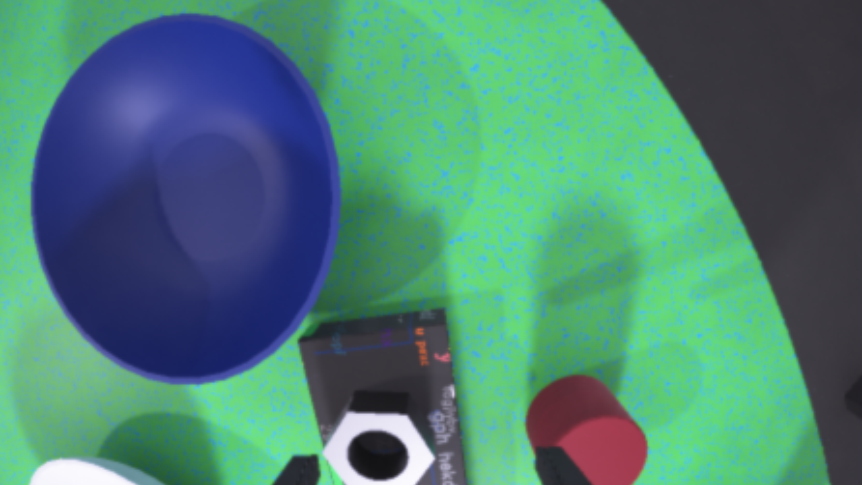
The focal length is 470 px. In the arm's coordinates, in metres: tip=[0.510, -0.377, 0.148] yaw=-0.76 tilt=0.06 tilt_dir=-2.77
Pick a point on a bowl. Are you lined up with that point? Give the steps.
Bowl: pixel (186, 199)
Spot straight below the gripper: (428, 383)
Offset right in the image: about -0.108 m
Offset up in the image: about 0.079 m
Image right, in the arm's axes = (cos(yaw), sin(yaw)) = (cos(-0.76), sin(-0.76)) = (0.725, -0.689)
Image up, in the arm's axes = (-sin(yaw), cos(yaw)) = (0.689, 0.725)
Move = offset right * image right + offset up * image up = -0.108 * (0.725, -0.689) + 0.079 * (0.689, 0.725) = (-0.024, 0.132) m
Target = tip + move = (0.510, -0.377) + (-0.024, 0.132) = (0.486, -0.245) m
Length of the move = sqrt((-0.024)^2 + 0.132^2) = 0.134 m
Lined up (within 0.02 m)? 0.134 >= 0.02, so no
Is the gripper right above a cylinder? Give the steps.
Cylinder: pixel (590, 431)
Spot straight below the gripper: (428, 383)
Offset right in the image: about 0.064 m
Offset up in the image: about -0.016 m
Image right, in the arm's axes = (cos(yaw), sin(yaw)) = (cos(-0.76), sin(-0.76)) = (0.725, -0.689)
Image up, in the arm's axes = (-sin(yaw), cos(yaw)) = (0.689, 0.725)
Move = offset right * image right + offset up * image up = 0.064 * (0.725, -0.689) + (-0.016) * (0.689, 0.725) = (0.035, -0.056) m
Target = tip + move = (0.510, -0.377) + (0.035, -0.056) = (0.545, -0.433) m
Length of the move = sqrt(0.035^2 + (-0.056)^2) = 0.066 m
Lined up (within 0.02 m)? 0.066 >= 0.02, so no
